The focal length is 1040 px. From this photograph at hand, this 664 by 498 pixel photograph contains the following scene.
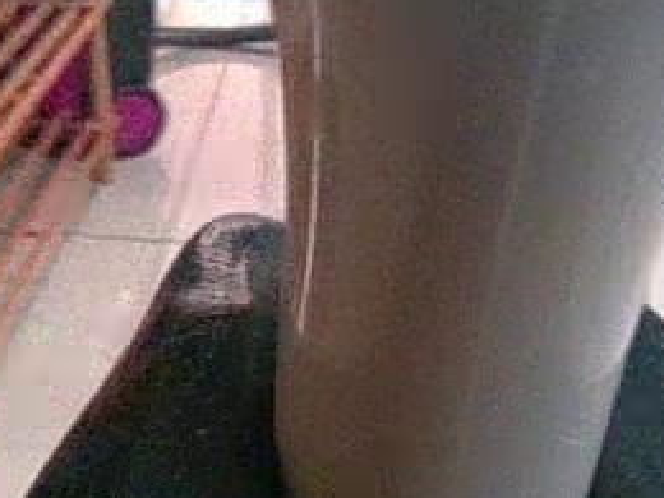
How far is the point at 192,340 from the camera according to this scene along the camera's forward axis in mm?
68

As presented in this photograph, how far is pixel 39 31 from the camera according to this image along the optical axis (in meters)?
1.161

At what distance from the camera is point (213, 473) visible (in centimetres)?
6.0

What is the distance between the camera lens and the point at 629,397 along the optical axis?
0.065m

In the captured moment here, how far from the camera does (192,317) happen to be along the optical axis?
2.77 inches

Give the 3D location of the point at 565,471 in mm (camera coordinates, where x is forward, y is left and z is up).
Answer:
(61, -13, -13)

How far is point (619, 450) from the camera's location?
0.063 metres

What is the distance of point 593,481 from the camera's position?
6.4 centimetres

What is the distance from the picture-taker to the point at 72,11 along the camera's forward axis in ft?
3.821

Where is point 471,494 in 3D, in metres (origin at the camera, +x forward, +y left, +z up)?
(0.060, -0.008, -0.014)

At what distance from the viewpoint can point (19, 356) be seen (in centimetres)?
104.2
